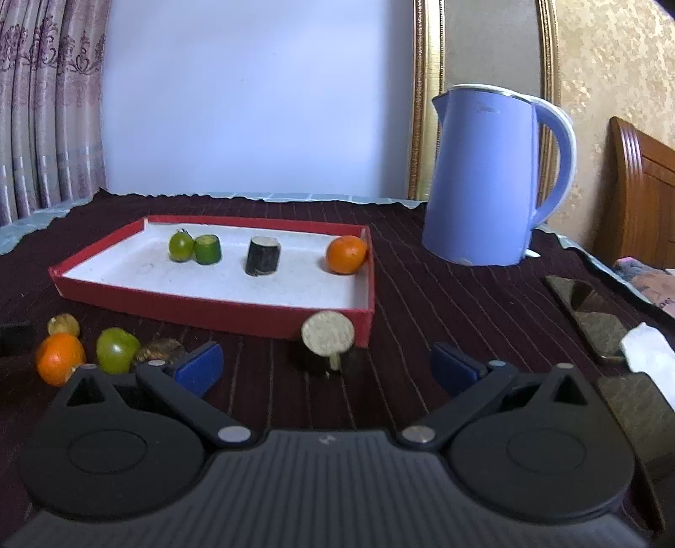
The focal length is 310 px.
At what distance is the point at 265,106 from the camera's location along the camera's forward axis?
0.854m

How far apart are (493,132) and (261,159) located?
762 millimetres

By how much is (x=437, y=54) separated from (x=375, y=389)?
776 mm

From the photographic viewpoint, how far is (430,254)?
38.5 cm

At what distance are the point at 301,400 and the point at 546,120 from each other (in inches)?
16.37

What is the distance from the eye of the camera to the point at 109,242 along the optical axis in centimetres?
32.5

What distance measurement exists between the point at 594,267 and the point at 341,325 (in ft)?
1.427

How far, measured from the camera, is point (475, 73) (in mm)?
615

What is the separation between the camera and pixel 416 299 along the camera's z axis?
0.939ft

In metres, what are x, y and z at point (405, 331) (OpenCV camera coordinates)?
(0.062, 0.050, 0.241)

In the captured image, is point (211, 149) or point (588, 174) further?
point (211, 149)

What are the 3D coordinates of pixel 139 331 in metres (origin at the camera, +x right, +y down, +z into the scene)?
(-0.155, 0.052, 0.222)

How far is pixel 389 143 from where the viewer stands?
0.832m

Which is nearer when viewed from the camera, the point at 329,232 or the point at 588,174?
the point at 329,232

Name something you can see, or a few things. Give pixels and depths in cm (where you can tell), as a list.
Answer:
- wooden headboard (641, 190)
- blue kettle (485, 177): 32.7 cm
- green fruit (117, 350): 16.6 cm
- red tray (211, 312): 22.0 cm
- cut dark cylinder (328, 337): 18.1 cm

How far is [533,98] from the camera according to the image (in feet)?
0.950

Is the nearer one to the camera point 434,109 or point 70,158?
point 434,109

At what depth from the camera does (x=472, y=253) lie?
35.8cm
